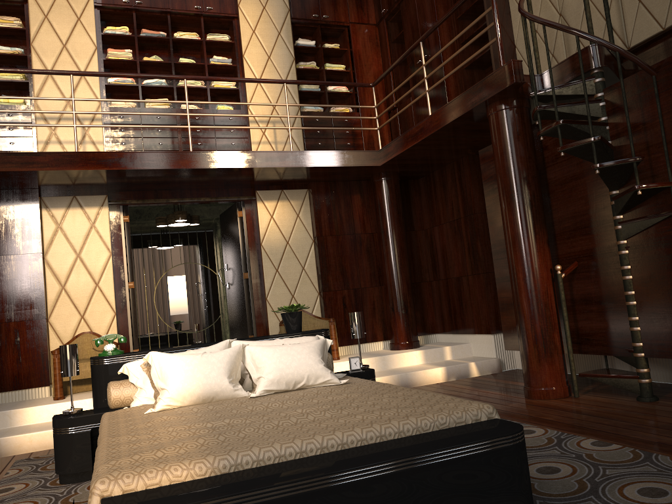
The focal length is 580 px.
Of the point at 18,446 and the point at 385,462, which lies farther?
the point at 18,446

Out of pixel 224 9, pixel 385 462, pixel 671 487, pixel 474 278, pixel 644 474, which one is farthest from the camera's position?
pixel 224 9

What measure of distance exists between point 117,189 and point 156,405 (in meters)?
3.46

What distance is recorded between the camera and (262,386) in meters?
3.07

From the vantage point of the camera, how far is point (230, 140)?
632 cm

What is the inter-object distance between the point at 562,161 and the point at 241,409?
2996 mm

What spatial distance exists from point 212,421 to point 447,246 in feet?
14.5

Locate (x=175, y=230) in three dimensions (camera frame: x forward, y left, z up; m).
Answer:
(7.82, 2.16, 0.30)

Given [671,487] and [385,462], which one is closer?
[385,462]

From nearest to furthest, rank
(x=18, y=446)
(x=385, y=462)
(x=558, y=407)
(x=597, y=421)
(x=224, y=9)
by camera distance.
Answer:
(x=385, y=462) < (x=597, y=421) < (x=558, y=407) < (x=18, y=446) < (x=224, y=9)

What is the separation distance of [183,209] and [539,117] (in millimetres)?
4964

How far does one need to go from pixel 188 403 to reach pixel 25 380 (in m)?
3.06

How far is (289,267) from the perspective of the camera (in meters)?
6.31

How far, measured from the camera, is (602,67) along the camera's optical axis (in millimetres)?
3894

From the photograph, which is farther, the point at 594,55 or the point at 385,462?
the point at 594,55

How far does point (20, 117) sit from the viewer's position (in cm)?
561

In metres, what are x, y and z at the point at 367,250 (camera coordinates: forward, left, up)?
(6.57, -0.36, 0.02)

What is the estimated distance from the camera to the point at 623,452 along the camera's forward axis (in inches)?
105

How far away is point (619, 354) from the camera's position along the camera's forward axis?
12.9 ft

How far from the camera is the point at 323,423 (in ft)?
7.19

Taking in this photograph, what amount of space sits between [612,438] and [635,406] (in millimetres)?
791

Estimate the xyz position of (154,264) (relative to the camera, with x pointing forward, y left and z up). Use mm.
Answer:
(7673, 2392, -160)

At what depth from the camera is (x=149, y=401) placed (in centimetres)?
323
